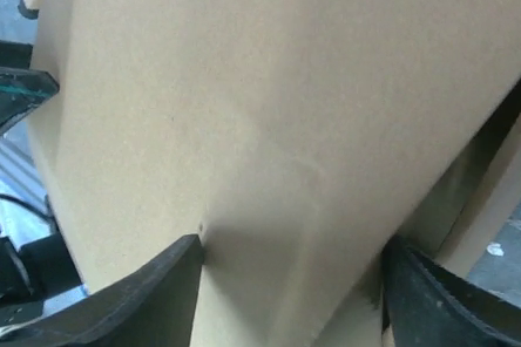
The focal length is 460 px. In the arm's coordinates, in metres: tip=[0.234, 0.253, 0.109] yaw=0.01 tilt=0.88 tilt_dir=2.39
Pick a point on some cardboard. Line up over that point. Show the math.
Cardboard: at (275, 67)
Where the gripper would land: (292, 243)
Gap right in the picture ≈ -0.001 m
Gap up in the picture ≈ 0.055 m
Picture right, in the arm's axes = (cos(yaw), sin(yaw)) = (cos(0.01), sin(0.01)) = (1.000, 0.010)
Picture up, in the arm's axes = (-sin(yaw), cos(yaw)) = (-0.010, 1.000)
Move = gap right × picture right + gap up × picture up = -0.001 × (1.000, 0.010) + 0.055 × (-0.010, 1.000) = (-0.002, 0.055) m
Goal = tip + move = (0.234, 0.253) + (-0.002, 0.055) = (0.232, 0.308) m
Distance to move = √((-0.002)² + 0.055²) = 0.055 m
Lined up before moving (within 0.02 m)? 0.055 ≥ 0.02, so no
